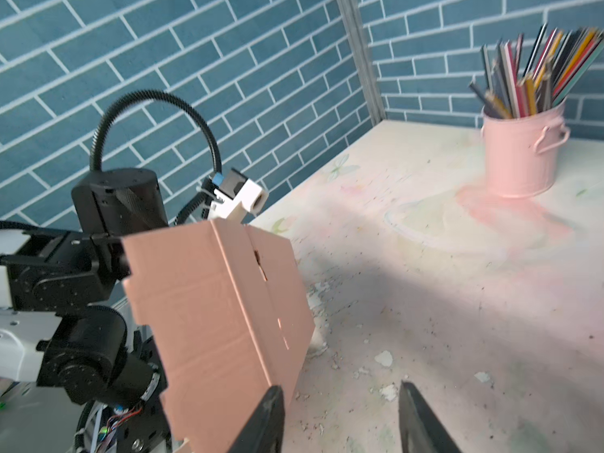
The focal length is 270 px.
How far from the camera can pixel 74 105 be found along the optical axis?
56.2cm

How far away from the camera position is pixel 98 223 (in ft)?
1.017

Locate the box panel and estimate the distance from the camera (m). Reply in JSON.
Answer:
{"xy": [215, 307], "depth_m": 0.131}

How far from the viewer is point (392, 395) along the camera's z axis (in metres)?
0.273

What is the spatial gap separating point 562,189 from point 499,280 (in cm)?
17.7

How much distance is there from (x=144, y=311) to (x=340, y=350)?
27.1cm

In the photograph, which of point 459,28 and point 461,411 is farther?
point 459,28

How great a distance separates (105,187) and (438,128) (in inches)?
24.89

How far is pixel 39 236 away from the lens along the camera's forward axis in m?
0.325

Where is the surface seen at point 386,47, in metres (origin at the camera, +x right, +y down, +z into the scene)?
(0.219, -0.420, 0.691)

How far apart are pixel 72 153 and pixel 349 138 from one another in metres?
0.645

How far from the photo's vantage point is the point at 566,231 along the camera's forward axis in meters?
0.304

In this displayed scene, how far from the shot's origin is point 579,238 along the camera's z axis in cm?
29.0

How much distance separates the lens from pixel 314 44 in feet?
2.332

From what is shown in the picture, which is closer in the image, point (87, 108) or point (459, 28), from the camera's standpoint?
point (459, 28)

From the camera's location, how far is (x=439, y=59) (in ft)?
1.912

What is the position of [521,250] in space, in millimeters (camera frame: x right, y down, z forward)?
(281, 28, 316)

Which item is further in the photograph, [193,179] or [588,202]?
[193,179]
